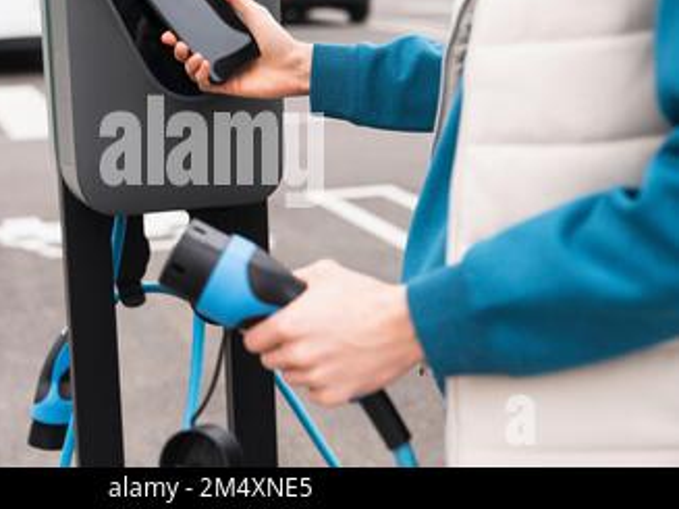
Say the depth of point (x=136, y=104).
Options: 2.24 m | 4.78 m
Answer:
2.24 m
Which is further into the scene, the black metal post @ (x=92, y=333) or point (x=378, y=350)?
Options: point (x=378, y=350) | the black metal post @ (x=92, y=333)
Answer:
the black metal post @ (x=92, y=333)
Give me the range from the camera to point (x=341, y=88).
Options: 1.10 m | 4.75 m | 2.28 m
Answer:
2.28 m
